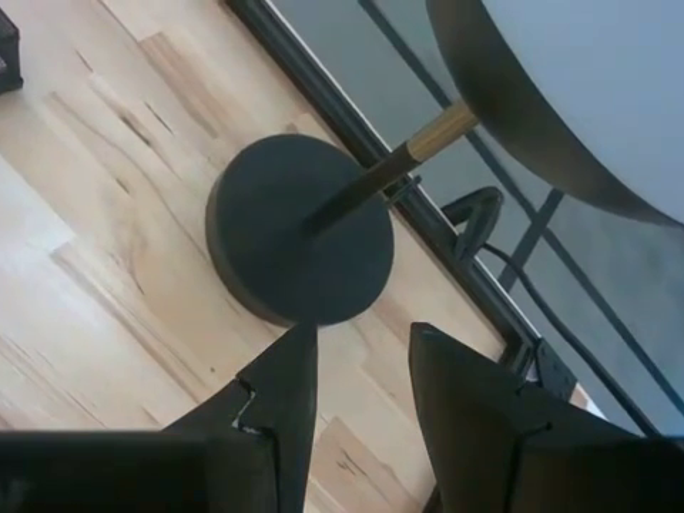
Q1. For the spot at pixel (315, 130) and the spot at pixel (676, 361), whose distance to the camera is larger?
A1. The spot at pixel (676, 361)

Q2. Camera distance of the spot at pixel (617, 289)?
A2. About 7.4 ft

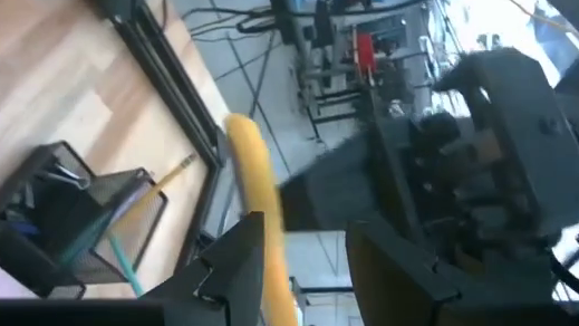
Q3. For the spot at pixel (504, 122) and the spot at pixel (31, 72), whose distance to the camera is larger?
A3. The spot at pixel (31, 72)

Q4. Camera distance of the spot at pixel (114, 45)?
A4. About 1.6 ft

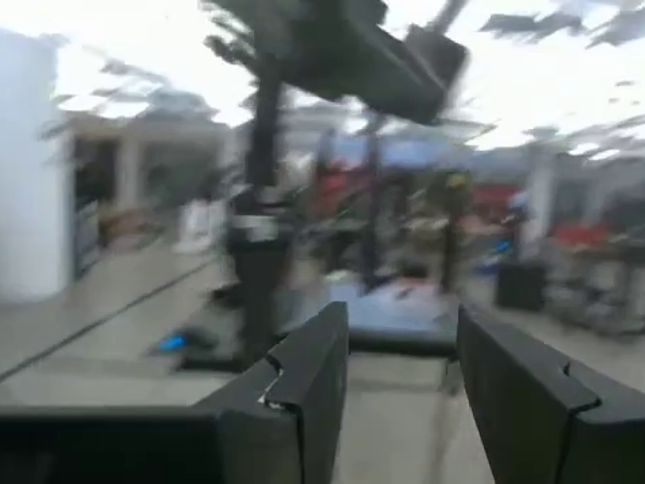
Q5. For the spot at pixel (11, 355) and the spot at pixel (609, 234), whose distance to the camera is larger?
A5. The spot at pixel (609, 234)

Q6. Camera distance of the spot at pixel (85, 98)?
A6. About 14.2 ft

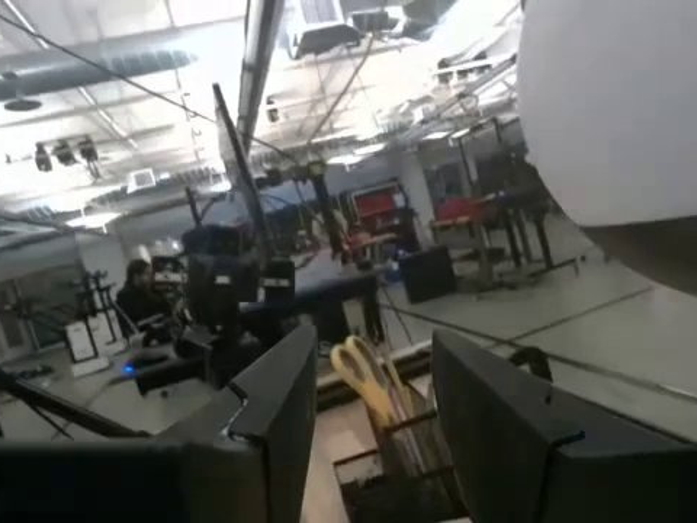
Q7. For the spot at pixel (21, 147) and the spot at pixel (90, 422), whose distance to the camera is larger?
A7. The spot at pixel (21, 147)

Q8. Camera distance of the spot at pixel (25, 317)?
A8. About 14.2 ft

